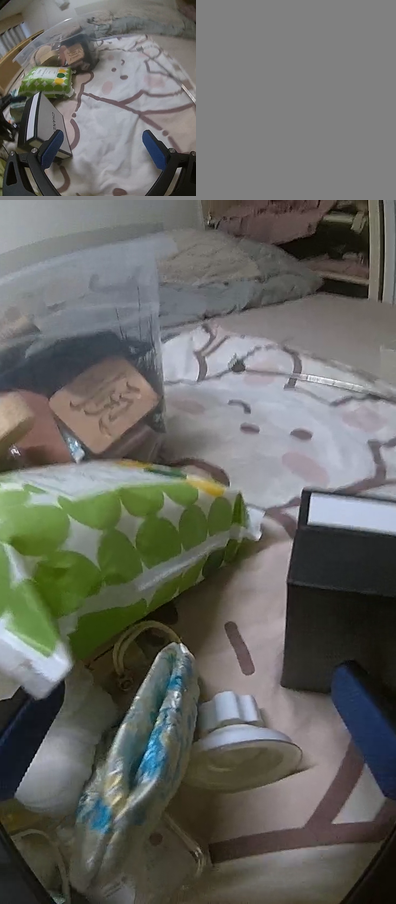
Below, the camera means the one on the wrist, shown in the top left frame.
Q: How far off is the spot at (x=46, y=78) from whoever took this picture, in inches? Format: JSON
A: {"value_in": 8.5}
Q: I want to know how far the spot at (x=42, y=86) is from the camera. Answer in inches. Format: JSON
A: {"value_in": 8.4}
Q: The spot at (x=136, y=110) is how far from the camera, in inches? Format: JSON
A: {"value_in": 7.0}
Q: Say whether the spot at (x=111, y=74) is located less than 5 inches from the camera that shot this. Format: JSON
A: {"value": false}
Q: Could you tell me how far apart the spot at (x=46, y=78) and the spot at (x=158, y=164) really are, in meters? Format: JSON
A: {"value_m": 0.276}
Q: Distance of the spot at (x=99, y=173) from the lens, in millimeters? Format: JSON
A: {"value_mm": 117}
